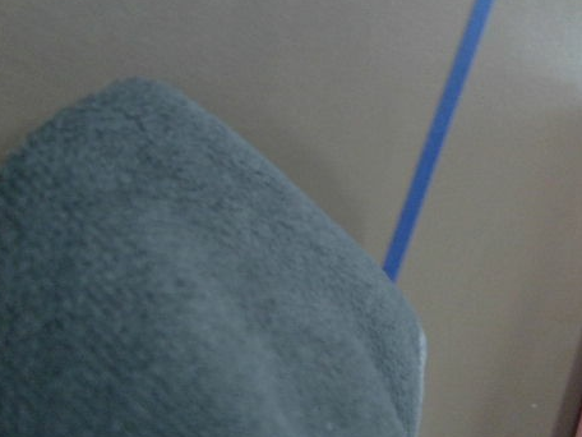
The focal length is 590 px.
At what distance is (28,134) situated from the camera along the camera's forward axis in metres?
0.137

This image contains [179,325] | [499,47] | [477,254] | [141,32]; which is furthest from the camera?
[477,254]

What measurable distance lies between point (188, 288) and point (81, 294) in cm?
2.1

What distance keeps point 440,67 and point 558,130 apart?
93 millimetres

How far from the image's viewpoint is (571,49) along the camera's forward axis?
0.882ft

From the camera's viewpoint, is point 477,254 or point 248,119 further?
point 477,254

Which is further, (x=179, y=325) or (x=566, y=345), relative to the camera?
(x=566, y=345)

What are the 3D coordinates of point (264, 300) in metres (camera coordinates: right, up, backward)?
(-0.006, -0.020, -0.141)

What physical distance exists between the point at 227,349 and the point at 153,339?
0.051ft

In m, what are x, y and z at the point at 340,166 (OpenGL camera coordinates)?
(0.017, 0.018, -0.202)

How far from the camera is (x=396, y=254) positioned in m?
0.229

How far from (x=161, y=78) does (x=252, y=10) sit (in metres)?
0.034

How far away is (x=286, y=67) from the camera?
0.591 ft

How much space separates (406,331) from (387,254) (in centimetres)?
5.7

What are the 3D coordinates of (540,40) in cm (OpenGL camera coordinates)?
(11.0, 7.9, -25.3)

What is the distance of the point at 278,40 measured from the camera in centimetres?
17.6

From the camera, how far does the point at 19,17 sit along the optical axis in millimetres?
136

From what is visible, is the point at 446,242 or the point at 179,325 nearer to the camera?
the point at 179,325

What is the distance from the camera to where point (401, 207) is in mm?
225

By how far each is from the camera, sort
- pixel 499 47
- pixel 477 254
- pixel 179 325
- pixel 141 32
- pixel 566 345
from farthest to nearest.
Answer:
pixel 566 345, pixel 477 254, pixel 499 47, pixel 141 32, pixel 179 325

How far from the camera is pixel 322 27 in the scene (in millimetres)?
185

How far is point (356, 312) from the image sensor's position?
16.1cm

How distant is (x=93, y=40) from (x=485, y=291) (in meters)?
0.202
